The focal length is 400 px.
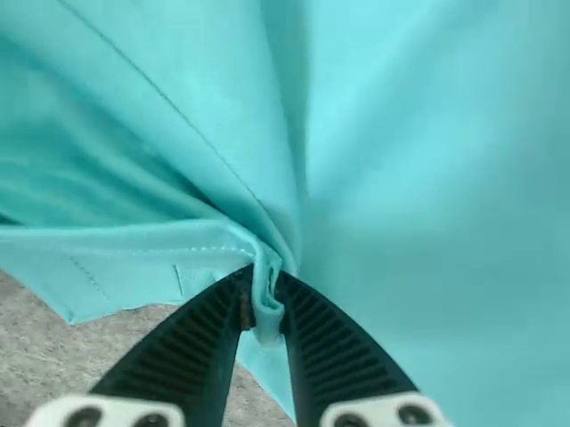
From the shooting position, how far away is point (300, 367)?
91 mm

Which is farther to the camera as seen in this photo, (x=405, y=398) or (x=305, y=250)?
(x=305, y=250)

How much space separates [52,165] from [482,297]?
15.2 cm

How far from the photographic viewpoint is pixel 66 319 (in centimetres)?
15.5

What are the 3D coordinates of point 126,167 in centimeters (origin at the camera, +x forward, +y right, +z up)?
(12.6, -5.2, 1.5)

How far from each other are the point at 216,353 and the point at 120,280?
0.070m

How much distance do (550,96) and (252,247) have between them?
3.84 inches

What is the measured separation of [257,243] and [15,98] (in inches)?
3.28

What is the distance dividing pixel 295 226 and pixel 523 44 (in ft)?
0.270

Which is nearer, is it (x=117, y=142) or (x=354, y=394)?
(x=354, y=394)

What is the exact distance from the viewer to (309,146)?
0.403 feet

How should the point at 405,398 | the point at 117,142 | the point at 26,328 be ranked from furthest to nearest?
the point at 26,328 → the point at 117,142 → the point at 405,398

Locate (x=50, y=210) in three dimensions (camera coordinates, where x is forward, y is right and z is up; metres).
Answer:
(0.131, -0.079, 0.001)

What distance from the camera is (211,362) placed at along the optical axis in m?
0.089

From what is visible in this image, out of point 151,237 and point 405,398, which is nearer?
point 405,398

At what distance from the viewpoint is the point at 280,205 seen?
128 millimetres

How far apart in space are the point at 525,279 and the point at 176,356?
11.9 centimetres

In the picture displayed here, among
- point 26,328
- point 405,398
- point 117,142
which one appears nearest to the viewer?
point 405,398

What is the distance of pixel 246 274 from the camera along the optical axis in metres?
0.124

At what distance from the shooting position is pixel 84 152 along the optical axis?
125 millimetres

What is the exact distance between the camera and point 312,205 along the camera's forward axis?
132mm

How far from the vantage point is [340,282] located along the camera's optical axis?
0.474ft

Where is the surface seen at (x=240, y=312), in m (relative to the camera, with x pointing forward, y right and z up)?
(0.113, -0.015, -0.028)
